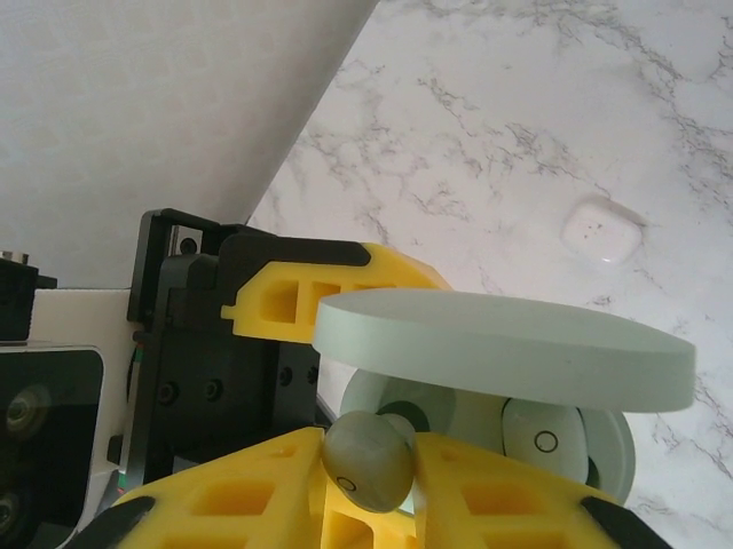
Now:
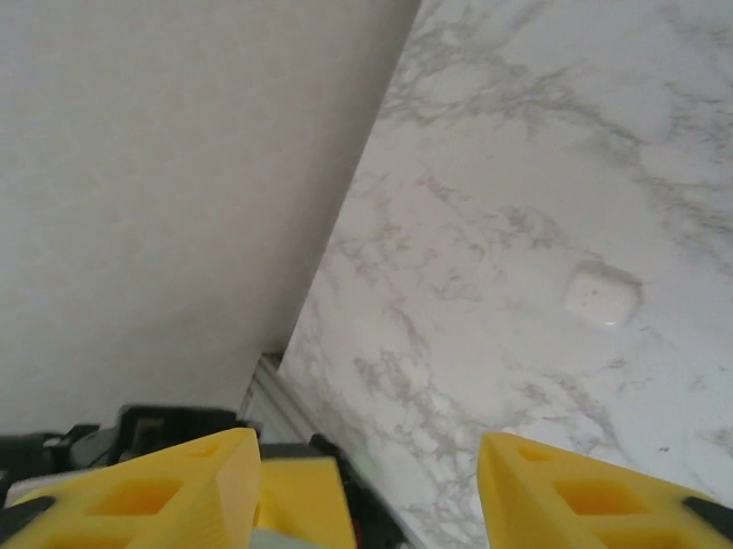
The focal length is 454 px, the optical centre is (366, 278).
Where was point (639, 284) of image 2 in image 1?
[644, 225]
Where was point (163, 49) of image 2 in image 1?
out of view
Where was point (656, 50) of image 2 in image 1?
out of view
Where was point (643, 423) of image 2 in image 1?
hidden
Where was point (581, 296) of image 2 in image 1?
[582, 229]
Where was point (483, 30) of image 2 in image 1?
out of view
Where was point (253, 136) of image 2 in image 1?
out of view
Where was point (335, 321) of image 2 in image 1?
[297, 221]
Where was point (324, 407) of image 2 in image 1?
hidden
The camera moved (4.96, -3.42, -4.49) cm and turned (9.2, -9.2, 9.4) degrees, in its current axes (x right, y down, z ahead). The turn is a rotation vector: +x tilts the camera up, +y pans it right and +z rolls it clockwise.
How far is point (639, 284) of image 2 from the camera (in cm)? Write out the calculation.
In image 1: (644, 225)
Lens distortion: small
With the camera's turn undone = (644, 225) rotated by (-9.2, 9.2, -9.4) degrees = (742, 240)
Disparity in x = 742 - 639 = 103 px
Pixels from centre = 742 - 366 = 376 px
Depth = (focal length * move right - pixels from centre * move ahead) / disparity = (454 * 4.96 - 376 * (-4.49)) / 103 = (2251.84 - (-1688.24)) / 103 = 3940.08 / 103 = 38.3 cm
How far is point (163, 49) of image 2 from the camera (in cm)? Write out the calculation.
In image 1: out of view, so can't triangulate
Estimated depth ~ 55.5 cm
